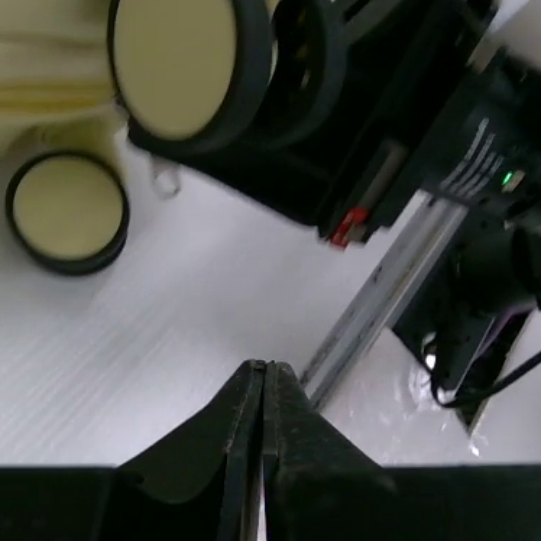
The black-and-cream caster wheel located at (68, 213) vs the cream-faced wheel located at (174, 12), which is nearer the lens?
the cream-faced wheel
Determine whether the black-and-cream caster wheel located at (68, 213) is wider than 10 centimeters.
no
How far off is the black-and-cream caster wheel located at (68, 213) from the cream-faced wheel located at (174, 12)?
7 inches
